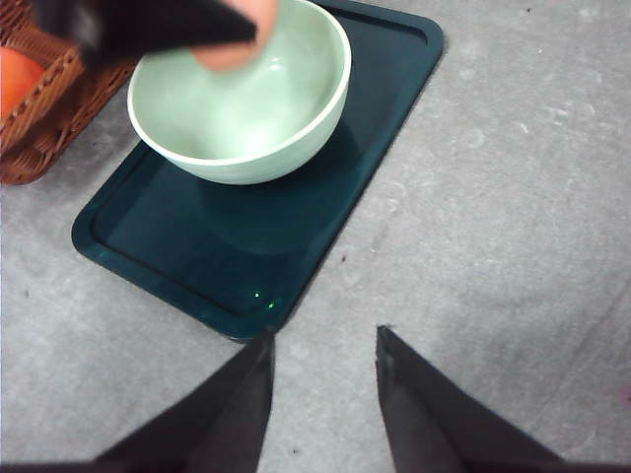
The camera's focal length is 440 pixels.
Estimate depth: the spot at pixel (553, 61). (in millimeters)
307 millimeters

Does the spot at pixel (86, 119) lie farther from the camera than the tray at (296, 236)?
yep

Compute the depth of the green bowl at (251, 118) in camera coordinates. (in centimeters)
31.1 centimeters

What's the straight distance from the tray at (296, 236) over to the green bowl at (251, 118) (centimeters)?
9.7 centimeters

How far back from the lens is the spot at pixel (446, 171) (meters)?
0.281 meters

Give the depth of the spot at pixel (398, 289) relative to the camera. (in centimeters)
25.2 centimeters

